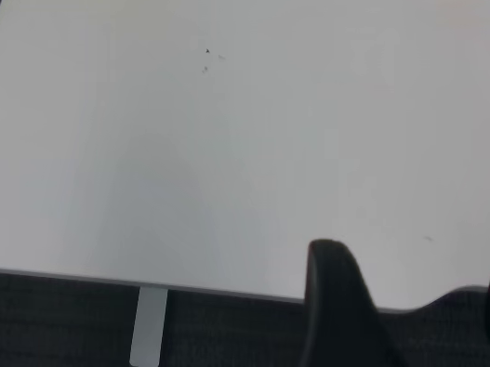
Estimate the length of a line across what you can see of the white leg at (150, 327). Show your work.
True size ≈ 5.8 cm
Edge pixels: (135, 326), (162, 329)
Size in the image = sqrt((162 - 135)^2 + (329 - 326)^2) = 27 px
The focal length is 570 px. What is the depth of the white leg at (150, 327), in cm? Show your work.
Distance from the camera = focal length * true size / size in the image = 570 * 5.8 / 27 = 122.4 cm
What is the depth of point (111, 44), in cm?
57.1
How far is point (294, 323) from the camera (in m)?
1.243
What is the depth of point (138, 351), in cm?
119.7
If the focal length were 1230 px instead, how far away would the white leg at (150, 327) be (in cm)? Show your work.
Distance from the camera = focal length * true size / size in the image = 1230 * 5.8 / 27 = 264.2 cm
